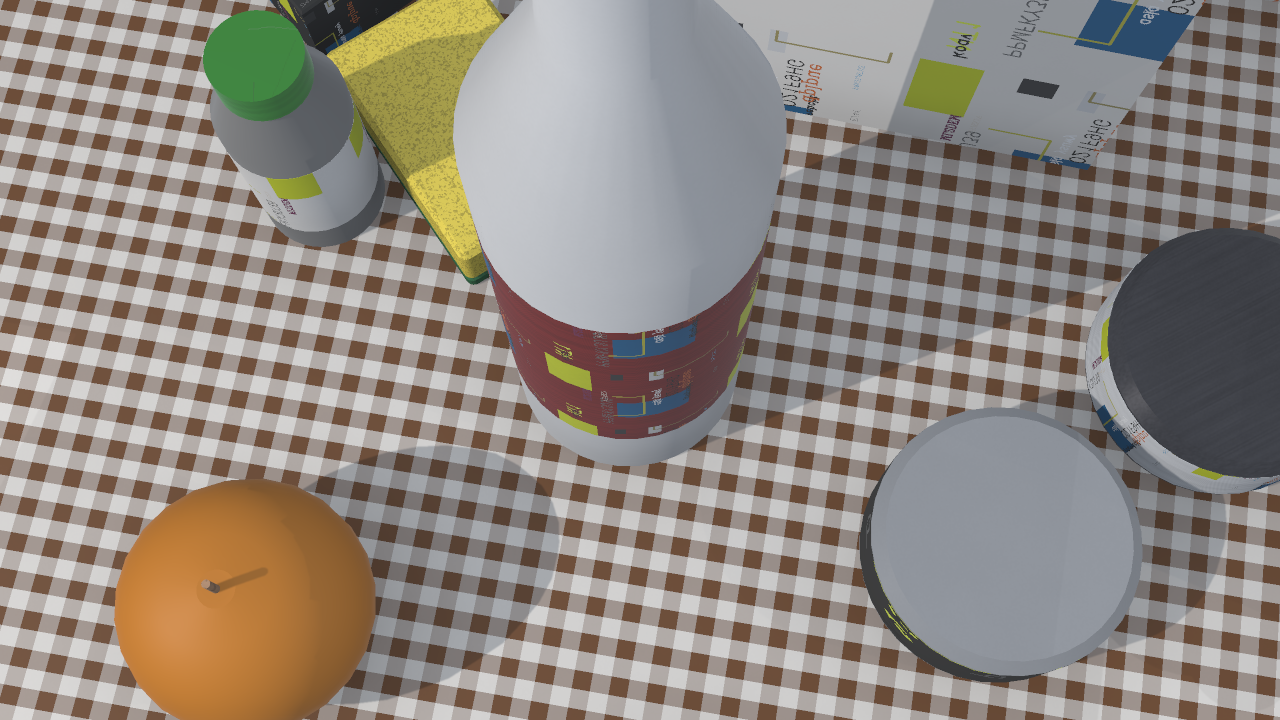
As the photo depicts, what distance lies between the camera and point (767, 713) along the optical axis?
1.586 ft

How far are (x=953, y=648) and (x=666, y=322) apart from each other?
0.535 ft

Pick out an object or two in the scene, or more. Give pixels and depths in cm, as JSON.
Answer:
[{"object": "can", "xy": [1000, 545], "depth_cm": 46.3}]

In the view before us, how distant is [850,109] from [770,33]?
5.3cm

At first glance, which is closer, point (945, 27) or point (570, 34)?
point (570, 34)

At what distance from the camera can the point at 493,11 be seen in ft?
1.722

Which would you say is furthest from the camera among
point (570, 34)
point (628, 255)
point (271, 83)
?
point (271, 83)

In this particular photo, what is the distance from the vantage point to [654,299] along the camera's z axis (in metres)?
0.341

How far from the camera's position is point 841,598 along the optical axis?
494 millimetres

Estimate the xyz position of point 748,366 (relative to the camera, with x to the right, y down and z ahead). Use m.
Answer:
(0.038, 0.002, 0.517)

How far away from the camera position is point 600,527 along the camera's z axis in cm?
50.1

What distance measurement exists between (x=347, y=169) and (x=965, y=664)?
0.825 ft

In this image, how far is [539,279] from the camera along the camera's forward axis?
340mm

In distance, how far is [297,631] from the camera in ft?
1.404

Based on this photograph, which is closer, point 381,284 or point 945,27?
point 945,27

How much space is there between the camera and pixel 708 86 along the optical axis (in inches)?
11.76

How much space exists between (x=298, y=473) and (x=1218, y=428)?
0.302 m

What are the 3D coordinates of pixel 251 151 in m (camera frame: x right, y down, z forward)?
(-0.120, -0.064, 0.459)
